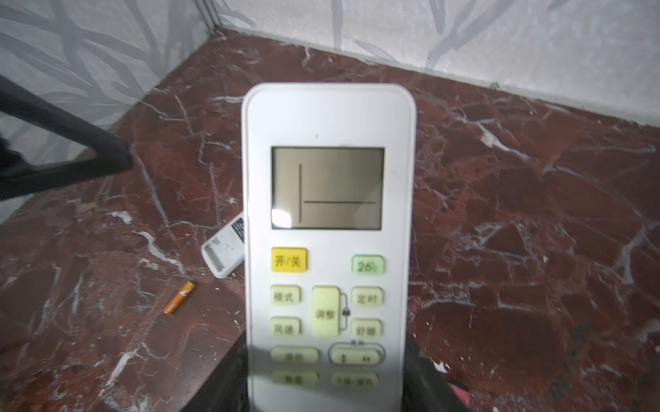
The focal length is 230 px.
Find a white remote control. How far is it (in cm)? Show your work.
Position in the image: (328, 138)
Endpoints: (245, 247), (409, 247)
Size in pixels = 409 - 245 = 164 px
Actual size ≈ 5.3 cm
Depth = focal length * actual size / size in pixels = 230 * 5.3 / 164 = 7.4 cm
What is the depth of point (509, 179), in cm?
30.9
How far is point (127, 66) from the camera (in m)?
0.55
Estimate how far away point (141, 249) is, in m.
0.35
